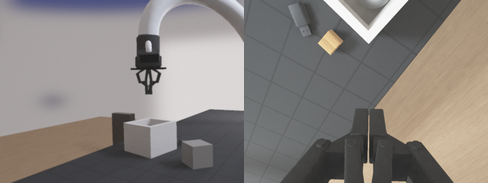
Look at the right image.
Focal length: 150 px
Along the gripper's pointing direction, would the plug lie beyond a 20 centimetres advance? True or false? False.
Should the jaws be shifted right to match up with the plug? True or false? False.
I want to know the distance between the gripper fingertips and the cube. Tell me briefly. Something like 11.9 centimetres.
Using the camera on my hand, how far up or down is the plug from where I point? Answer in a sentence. Move 6.7 centimetres up.
